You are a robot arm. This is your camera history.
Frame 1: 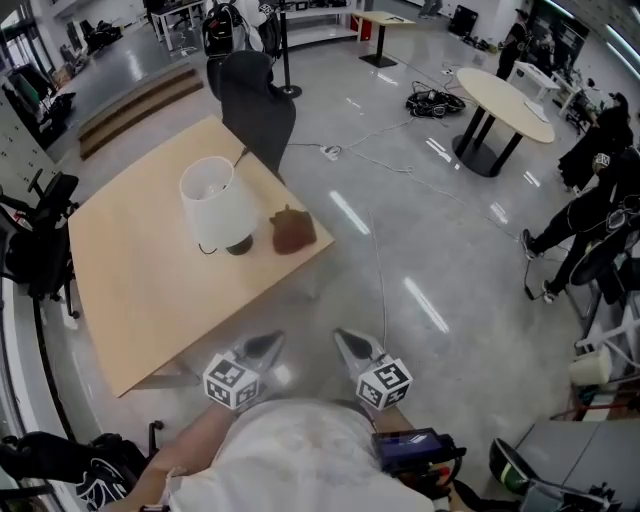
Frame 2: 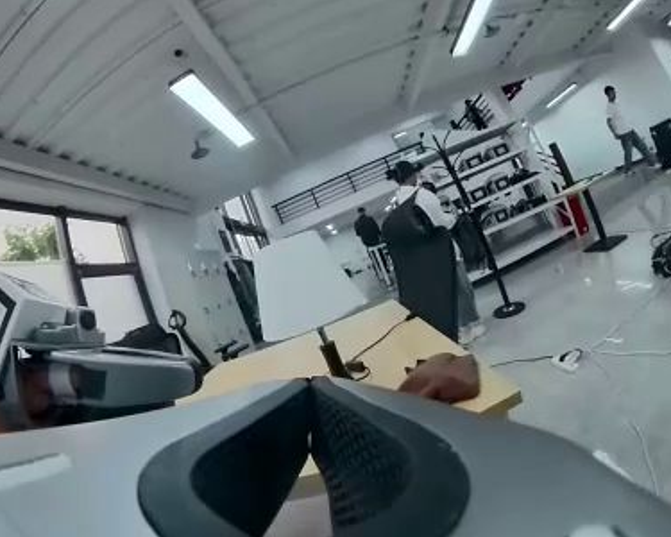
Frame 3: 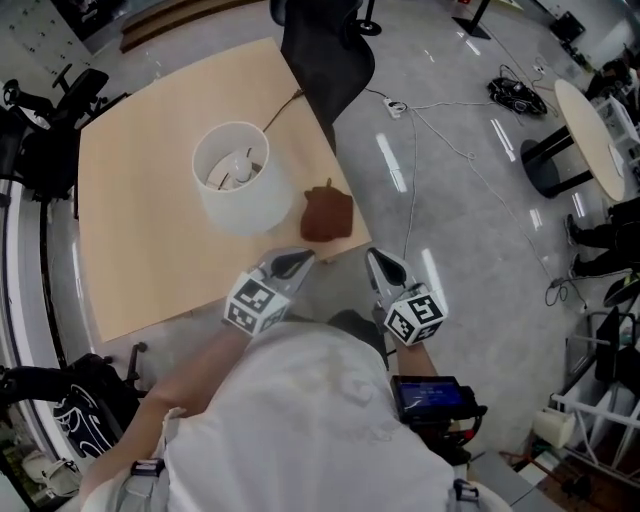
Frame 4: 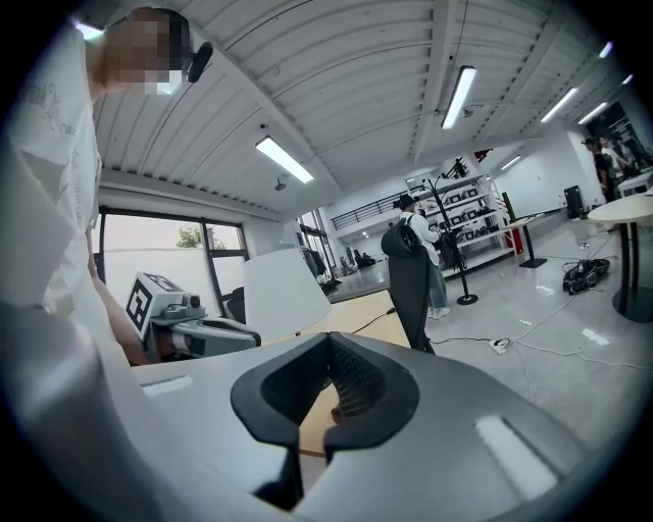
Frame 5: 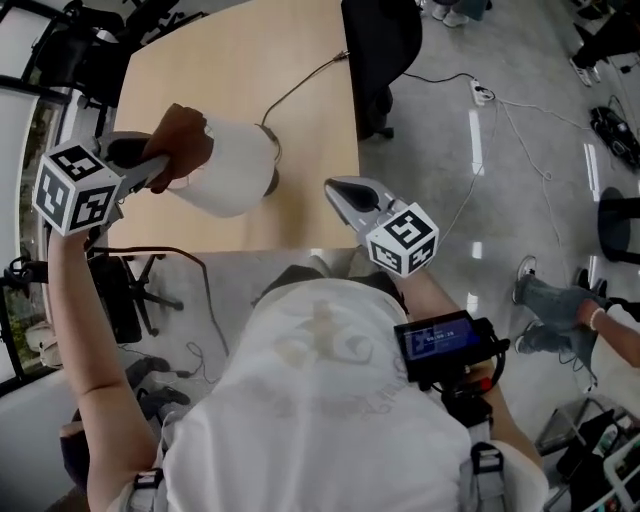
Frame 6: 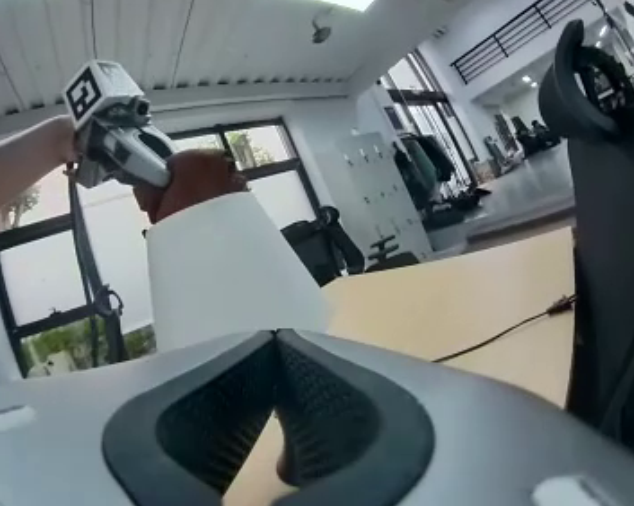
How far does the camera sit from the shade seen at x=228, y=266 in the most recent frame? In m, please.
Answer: 0.25 metres.
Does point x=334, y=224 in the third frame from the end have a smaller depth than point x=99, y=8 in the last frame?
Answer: No.
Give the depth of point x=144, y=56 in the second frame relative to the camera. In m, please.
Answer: 1.30 metres.
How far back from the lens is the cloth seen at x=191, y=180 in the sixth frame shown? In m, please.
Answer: 0.27 metres.
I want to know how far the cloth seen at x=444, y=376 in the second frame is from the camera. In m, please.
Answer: 0.43 metres.
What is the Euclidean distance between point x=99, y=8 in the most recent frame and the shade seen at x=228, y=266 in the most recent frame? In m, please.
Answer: 2.13 metres.
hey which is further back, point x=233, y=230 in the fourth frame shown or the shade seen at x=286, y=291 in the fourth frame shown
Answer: Point x=233, y=230 in the fourth frame shown.
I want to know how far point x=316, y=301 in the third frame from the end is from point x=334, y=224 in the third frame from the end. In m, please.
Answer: 5.14 metres.
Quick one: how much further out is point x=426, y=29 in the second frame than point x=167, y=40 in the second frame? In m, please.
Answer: 0.81 metres.
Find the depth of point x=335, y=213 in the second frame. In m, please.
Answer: 4.13 metres.
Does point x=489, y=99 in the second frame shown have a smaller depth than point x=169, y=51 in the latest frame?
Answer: No.
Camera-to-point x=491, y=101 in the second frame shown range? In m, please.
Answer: 3.53 metres.
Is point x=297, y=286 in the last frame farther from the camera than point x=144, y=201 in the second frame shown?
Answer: No.
